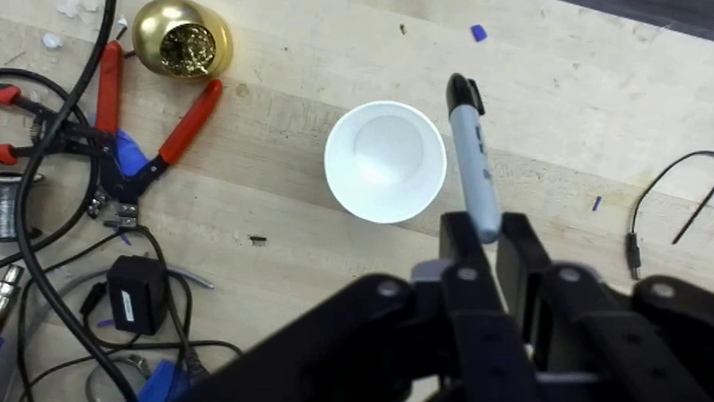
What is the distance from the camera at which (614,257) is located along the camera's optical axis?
511mm

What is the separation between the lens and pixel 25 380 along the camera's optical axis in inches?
22.56

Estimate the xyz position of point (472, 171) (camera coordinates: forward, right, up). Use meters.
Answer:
(0.182, 0.037, 0.010)

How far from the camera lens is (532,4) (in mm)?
479

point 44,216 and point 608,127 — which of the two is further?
point 44,216

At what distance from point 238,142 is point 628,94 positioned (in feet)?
1.149

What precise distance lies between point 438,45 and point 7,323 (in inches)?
19.11

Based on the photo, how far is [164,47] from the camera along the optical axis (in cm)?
45.6

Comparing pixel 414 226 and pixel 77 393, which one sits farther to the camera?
pixel 77 393

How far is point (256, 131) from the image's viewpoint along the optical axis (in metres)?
0.520

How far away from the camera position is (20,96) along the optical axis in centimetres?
51.9

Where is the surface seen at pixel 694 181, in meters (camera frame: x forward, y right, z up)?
(0.492, 0.301, 0.018)

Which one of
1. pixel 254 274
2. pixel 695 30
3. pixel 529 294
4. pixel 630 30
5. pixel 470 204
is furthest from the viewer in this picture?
pixel 695 30

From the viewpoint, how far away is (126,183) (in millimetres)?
527

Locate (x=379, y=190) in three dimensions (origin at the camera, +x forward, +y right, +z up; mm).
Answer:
(495, 20, 9)

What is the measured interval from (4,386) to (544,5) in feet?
2.040

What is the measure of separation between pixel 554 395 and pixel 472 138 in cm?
11.8

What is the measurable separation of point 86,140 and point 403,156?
285mm

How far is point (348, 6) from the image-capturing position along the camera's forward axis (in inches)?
19.40

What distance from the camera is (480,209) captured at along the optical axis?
16.9 centimetres

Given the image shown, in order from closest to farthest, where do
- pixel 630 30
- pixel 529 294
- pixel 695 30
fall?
1. pixel 529 294
2. pixel 630 30
3. pixel 695 30

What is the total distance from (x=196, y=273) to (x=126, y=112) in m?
0.162

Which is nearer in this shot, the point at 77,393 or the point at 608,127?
the point at 608,127
